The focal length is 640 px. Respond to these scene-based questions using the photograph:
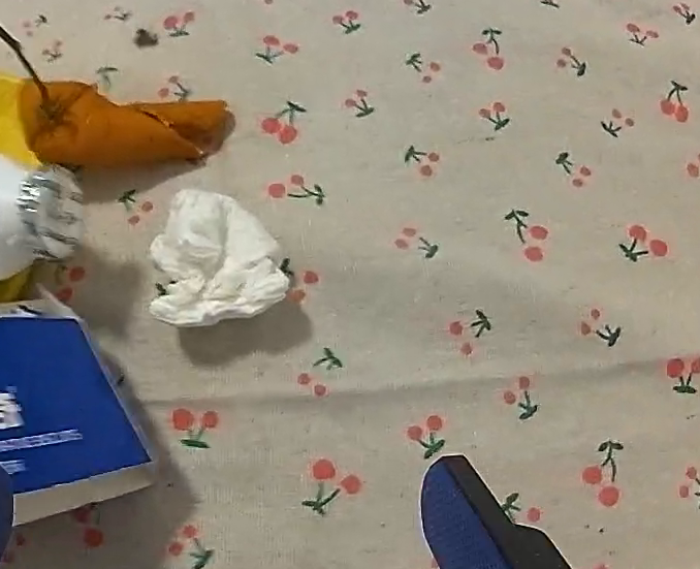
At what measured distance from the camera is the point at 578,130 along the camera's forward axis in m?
0.21

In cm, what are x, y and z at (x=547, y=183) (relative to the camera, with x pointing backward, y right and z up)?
(-20.6, 6.7, 3.3)

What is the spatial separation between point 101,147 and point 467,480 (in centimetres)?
15.2

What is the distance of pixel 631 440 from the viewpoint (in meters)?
0.17

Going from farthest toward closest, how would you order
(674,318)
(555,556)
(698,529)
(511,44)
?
(511,44) → (674,318) → (698,529) → (555,556)

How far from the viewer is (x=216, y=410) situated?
0.582 ft

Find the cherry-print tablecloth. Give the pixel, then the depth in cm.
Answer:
[628, 88], 22.2 cm

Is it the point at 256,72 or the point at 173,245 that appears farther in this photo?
the point at 256,72

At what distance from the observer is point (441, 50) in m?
0.23

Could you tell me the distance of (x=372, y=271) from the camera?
193 millimetres

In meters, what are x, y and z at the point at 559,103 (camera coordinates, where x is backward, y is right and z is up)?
(-0.219, 0.079, 0.065)

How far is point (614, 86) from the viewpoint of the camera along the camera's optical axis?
222mm

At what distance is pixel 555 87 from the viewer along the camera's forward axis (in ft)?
0.73

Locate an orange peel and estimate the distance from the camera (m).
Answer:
[133, 124], 0.192 m

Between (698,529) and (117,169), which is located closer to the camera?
(698,529)

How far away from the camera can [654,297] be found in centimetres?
19.0

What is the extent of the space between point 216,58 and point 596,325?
163 mm

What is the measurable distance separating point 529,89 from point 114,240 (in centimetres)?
15.7

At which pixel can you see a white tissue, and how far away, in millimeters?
(215,258), 175 millimeters
